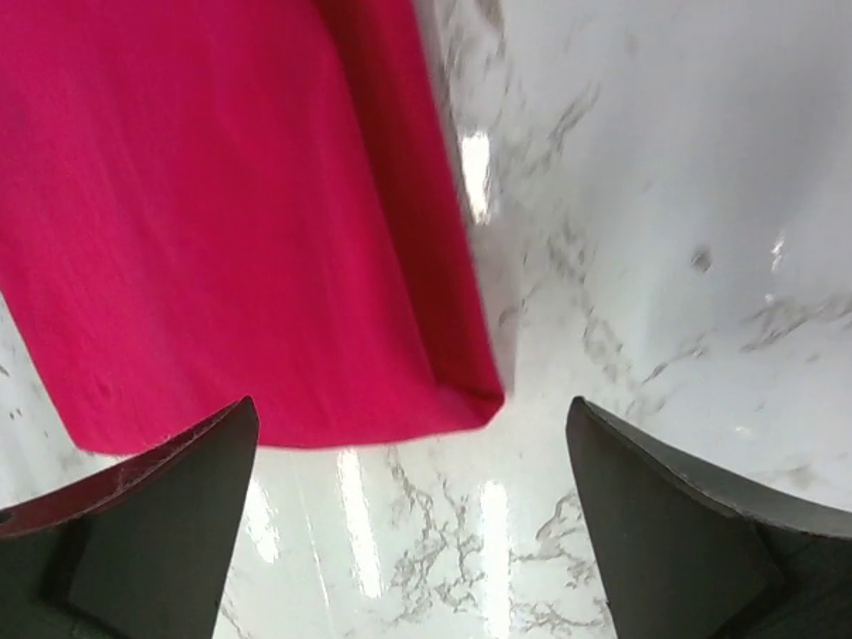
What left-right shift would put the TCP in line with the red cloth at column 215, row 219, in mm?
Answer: Left by 76 millimeters.
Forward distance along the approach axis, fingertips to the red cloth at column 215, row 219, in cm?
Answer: 9.4 centimeters.
